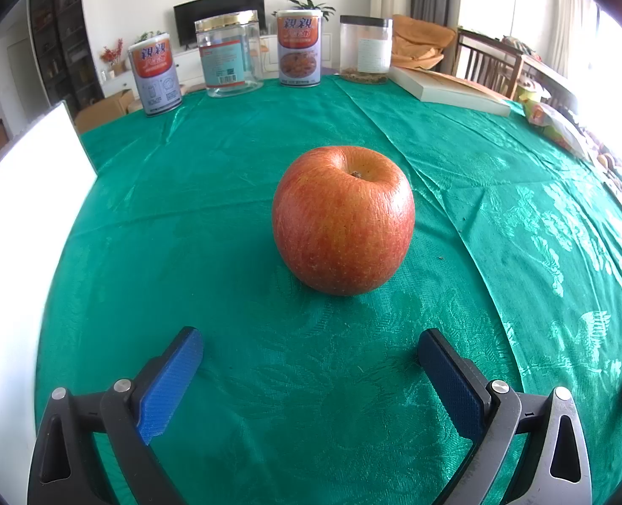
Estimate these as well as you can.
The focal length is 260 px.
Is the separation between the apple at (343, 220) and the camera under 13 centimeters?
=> yes
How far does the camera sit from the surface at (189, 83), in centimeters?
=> 196.2 centimeters
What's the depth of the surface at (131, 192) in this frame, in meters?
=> 0.182 meters
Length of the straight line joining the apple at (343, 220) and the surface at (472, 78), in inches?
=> 94.9 inches
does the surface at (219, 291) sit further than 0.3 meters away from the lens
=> no
